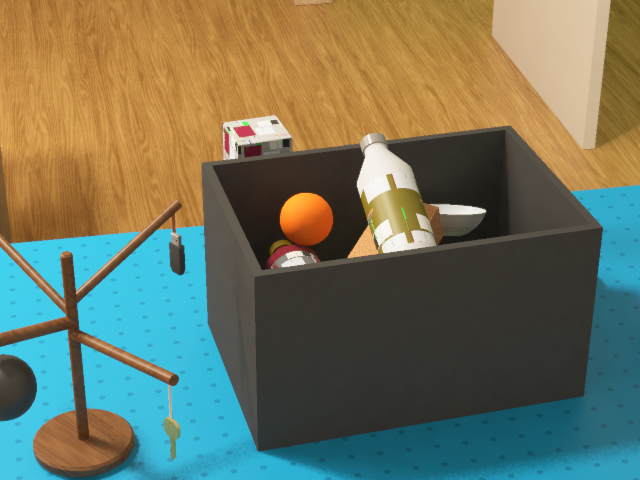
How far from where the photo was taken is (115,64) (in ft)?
14.380

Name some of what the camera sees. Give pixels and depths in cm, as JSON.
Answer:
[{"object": "key", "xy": [173, 434], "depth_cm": 143.5}]

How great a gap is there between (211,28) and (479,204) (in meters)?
2.936

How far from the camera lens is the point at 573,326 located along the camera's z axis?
1.621 metres

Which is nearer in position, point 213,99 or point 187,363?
point 187,363

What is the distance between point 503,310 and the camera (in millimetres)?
1583

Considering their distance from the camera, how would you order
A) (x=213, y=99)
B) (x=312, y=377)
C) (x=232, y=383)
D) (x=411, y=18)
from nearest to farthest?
(x=312, y=377), (x=232, y=383), (x=213, y=99), (x=411, y=18)

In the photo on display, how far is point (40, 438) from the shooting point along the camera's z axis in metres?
1.581

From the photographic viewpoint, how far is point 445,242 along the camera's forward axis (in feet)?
5.995

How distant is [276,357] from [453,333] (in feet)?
0.641

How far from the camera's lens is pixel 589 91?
150.17 inches

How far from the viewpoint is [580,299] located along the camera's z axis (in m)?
1.605

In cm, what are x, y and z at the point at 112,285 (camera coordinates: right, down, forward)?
(-26.4, 5.8, 187.8)

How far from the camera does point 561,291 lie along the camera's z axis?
1592mm

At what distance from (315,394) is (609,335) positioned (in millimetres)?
417

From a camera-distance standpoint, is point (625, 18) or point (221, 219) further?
point (625, 18)

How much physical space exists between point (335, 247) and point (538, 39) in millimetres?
2513

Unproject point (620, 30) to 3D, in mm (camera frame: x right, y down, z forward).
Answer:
(943, -657, 4633)
